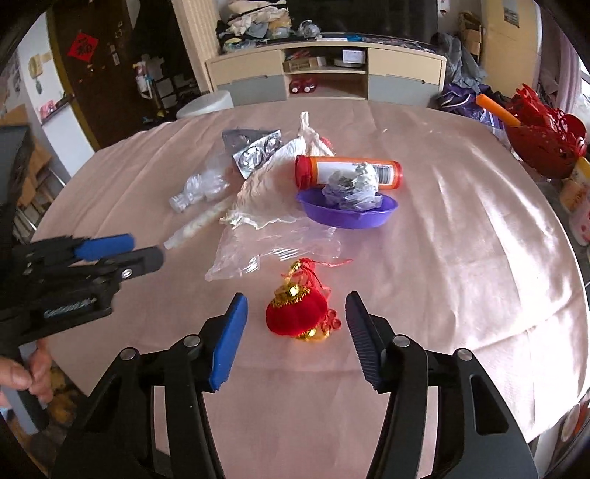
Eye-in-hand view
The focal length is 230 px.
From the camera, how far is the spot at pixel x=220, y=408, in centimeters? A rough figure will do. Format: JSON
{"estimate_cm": 11}
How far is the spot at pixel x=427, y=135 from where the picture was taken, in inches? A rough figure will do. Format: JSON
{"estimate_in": 10}
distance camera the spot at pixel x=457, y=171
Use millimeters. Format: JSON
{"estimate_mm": 208}
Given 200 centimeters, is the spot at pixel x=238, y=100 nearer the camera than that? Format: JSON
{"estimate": true}
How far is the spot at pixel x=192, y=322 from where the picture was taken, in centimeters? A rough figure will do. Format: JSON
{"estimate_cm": 15}
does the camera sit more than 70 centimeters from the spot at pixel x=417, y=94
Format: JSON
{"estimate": true}
